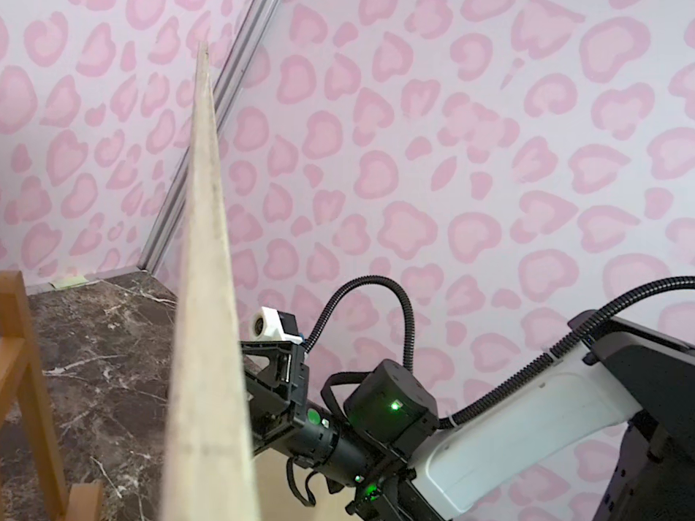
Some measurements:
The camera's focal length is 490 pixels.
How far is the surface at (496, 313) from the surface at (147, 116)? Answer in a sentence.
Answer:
Taking depth into account, the surface at (496, 313) and the surface at (147, 116) are 61 cm apart.
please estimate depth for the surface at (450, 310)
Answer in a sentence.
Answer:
The surface at (450, 310) appears at a camera distance of 86 cm.
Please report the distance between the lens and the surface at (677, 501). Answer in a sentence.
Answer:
In camera coordinates, the surface at (677, 501) has a depth of 44 cm.
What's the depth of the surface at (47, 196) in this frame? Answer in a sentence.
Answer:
In camera coordinates, the surface at (47, 196) has a depth of 61 cm.
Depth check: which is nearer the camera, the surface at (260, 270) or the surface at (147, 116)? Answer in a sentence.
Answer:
Weighing the surface at (260, 270) against the surface at (147, 116) for camera distance, the nearer is the surface at (147, 116).
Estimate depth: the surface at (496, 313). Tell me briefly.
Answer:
The surface at (496, 313) sits 84 cm from the camera.
